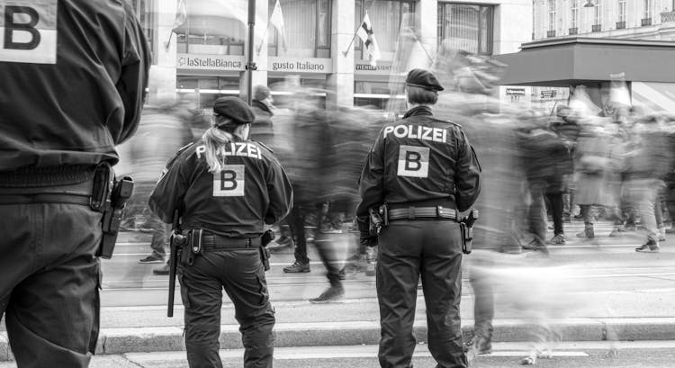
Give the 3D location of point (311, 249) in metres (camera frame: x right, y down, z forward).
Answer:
(-0.35, 0.89, 13.62)

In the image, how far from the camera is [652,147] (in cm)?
1389

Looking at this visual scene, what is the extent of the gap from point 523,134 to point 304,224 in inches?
99.8

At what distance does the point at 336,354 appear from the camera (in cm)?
743

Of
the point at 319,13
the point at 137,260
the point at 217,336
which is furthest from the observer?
the point at 319,13

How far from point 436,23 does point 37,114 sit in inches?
1141

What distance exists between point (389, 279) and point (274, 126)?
547cm

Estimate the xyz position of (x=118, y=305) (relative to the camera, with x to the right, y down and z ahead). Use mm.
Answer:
(-1920, 1064, 8812)

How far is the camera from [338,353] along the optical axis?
24.5 feet

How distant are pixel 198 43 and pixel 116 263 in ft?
54.1

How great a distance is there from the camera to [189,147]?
6016mm

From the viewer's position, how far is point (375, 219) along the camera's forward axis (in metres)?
6.07

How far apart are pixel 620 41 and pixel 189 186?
2213 centimetres

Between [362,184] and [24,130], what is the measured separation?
133 inches

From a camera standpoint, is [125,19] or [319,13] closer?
[125,19]

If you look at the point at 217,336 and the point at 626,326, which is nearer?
the point at 217,336

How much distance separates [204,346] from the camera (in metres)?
5.72

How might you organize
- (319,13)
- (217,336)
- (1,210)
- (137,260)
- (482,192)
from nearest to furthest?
(1,210)
(217,336)
(482,192)
(137,260)
(319,13)

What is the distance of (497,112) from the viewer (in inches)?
309

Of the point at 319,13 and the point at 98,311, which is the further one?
the point at 319,13

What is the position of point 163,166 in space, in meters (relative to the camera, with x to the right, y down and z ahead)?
(-1.76, -0.18, 10.17)

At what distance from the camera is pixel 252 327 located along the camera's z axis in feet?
19.2

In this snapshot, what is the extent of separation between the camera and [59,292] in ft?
9.89
